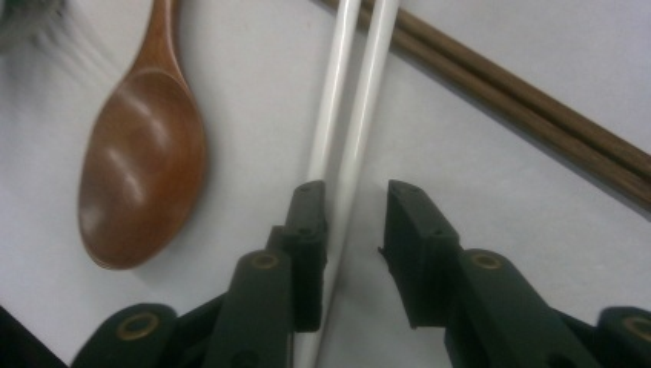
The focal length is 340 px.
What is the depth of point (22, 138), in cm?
12.8
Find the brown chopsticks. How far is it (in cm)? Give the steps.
Position in the image: (530, 115)
Endpoints: (515, 124), (537, 89)
Size in the image = √((537 − 515)² + (124 − 89)²) = 41 px
Real size ≈ 1.3 cm
Depth = focal length × real size ÷ size in the image = 340 × 1.3 ÷ 41 = 10.8 cm
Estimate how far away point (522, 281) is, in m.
0.06
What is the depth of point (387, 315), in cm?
11.6
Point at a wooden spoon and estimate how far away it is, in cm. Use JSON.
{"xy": [142, 164], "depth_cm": 10.4}
